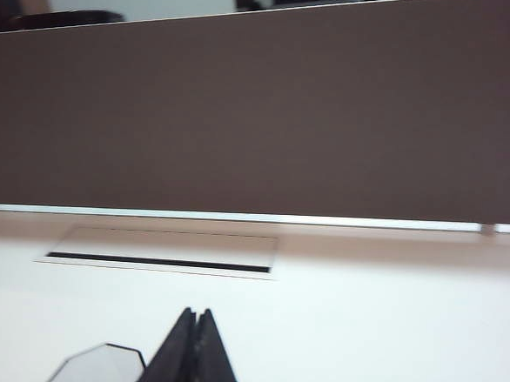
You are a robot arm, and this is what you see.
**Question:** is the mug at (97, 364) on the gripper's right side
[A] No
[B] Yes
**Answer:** A

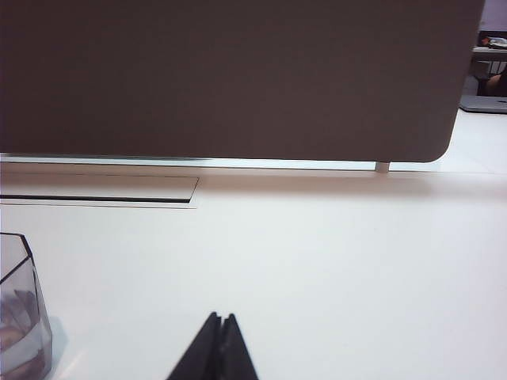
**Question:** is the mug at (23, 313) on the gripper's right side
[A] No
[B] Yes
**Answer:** A

